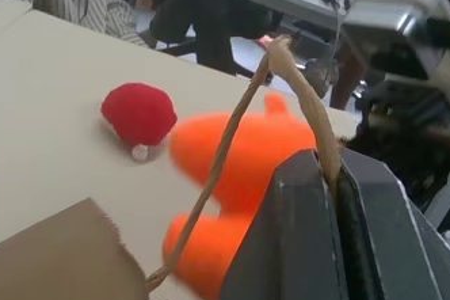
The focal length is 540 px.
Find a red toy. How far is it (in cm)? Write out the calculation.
Pixel: (141, 116)
Endpoints: (118, 86), (162, 141)
Span in pixels = sqrt((162 - 118)**2 + (141 - 86)**2) = 70 px
True span ~ 6.5 cm
Distance = focal length * true span / span in pixels = 540 * 6.5 / 70 = 50.1 cm
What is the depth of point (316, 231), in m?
0.067
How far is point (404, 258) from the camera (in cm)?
6.4
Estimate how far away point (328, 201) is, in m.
0.073
